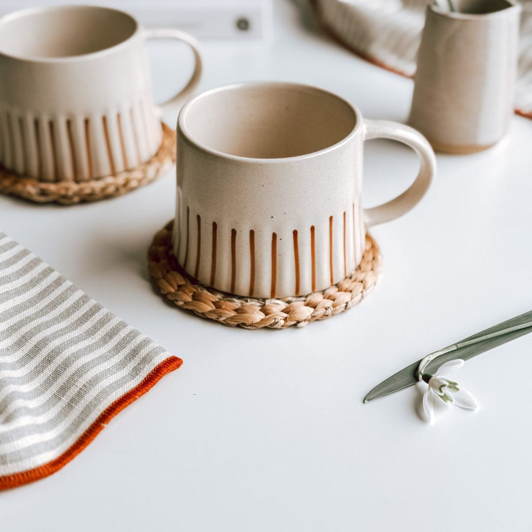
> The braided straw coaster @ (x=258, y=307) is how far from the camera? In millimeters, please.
523 millimeters
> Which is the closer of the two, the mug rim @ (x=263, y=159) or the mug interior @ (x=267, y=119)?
the mug rim
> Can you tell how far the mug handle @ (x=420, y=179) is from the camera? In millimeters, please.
543 millimeters
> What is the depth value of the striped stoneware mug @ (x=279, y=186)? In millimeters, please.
490 millimeters
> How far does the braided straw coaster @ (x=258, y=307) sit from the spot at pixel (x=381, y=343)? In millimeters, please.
62 millimeters
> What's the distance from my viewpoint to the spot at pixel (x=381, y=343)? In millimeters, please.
522 millimeters
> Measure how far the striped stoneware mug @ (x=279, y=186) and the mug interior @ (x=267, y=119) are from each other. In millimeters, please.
89 millimeters
